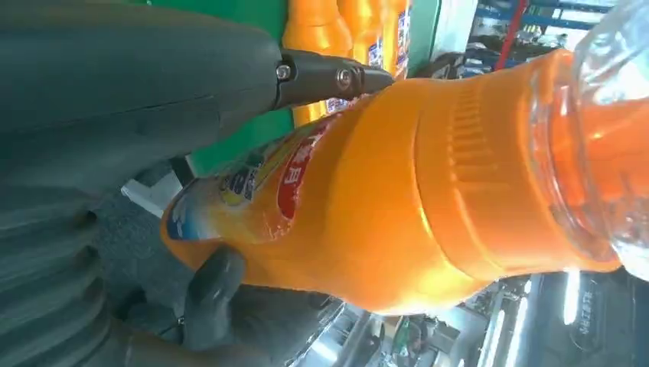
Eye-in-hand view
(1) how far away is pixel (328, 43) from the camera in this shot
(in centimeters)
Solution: Somewhere near 34.0 cm.
